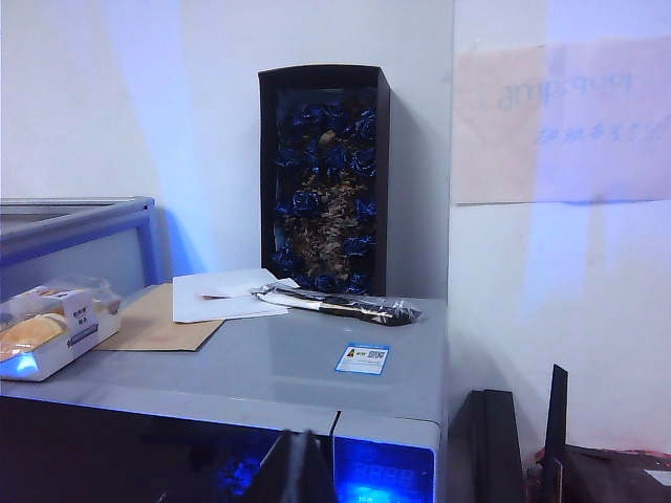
[request] what depth is the brown envelope near (x=158, y=320) at
Tell me briefly.
[reply] Close to 58.9 cm.
[request] Pick the farther one: point (x=86, y=16) or the dark wrapped stick near (x=341, y=304). Tell me briefly.
[reply] Point (x=86, y=16) is deeper.
[request] How much distance separates the camera from point (x=69, y=196)? Tell me briefly.
[reply] Estimated at 108.6 cm.
[request] What depth does the camera see point (x=71, y=75) at? Tell me briefly.
[reply] The depth is 101.3 cm.
[request] How far does point (x=514, y=329) sit from the dark wrapped stick near (x=341, y=304)? Tell me briefly.
[reply] Estimated: 30.9 cm.
[request] At what distance from the camera does point (x=514, y=329) appear? Tell me briefly.
[reply] Approximately 74.7 cm.
